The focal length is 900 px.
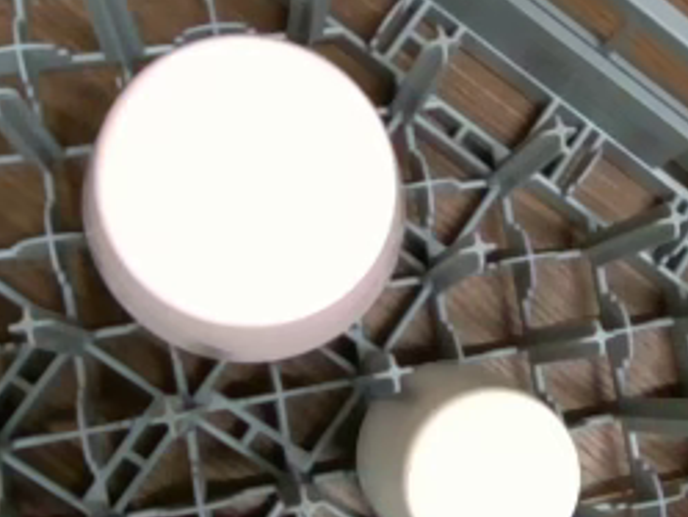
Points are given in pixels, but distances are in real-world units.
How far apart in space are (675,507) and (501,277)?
0.434ft

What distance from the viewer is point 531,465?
0.28 metres

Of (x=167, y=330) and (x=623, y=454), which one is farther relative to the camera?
(x=623, y=454)

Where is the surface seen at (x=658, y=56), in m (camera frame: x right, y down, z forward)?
(0.121, -0.077, 0.340)

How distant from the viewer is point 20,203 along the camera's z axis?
0.38m

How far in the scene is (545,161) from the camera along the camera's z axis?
386mm

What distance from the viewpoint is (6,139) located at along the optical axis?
0.38 meters

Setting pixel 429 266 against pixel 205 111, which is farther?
pixel 429 266

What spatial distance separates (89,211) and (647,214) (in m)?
0.24

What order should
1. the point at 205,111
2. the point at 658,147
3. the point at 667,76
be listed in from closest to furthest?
the point at 205,111
the point at 667,76
the point at 658,147

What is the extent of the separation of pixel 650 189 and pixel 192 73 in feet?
0.71

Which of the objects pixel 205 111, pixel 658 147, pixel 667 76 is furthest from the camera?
pixel 658 147

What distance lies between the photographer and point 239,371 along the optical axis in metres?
0.37

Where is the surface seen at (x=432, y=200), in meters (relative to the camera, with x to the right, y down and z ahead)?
(0.039, -0.025, 0.390)

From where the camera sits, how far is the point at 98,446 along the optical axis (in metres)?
0.36

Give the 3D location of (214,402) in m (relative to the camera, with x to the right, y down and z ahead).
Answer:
(-0.052, 0.059, 0.368)

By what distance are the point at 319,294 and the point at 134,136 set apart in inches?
3.08

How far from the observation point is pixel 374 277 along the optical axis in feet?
1.03

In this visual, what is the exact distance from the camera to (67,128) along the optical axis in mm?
384

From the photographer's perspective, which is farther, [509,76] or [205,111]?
[509,76]

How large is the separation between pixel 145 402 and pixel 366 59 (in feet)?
0.56

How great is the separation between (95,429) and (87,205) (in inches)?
3.93

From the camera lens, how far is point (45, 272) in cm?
37.2
